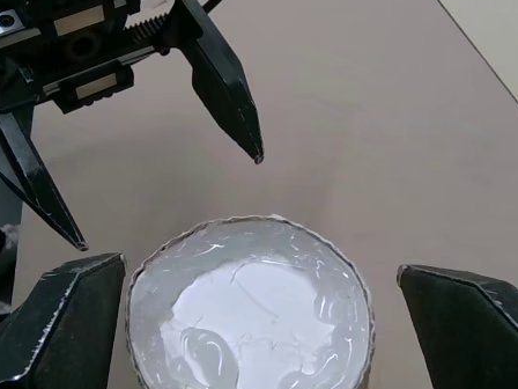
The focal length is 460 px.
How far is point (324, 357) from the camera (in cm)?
10.3
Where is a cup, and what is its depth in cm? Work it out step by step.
Pixel: (251, 329)
Opposite edges: (127, 341), (374, 341)
Span in the image = 374 − 127 = 247 px
Physical span ≈ 5.9 cm
Distance = focal length × physical span ÷ span in the image = 460 × 5.9 ÷ 247 = 11.0 cm
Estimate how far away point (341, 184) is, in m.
0.319
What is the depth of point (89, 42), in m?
0.182
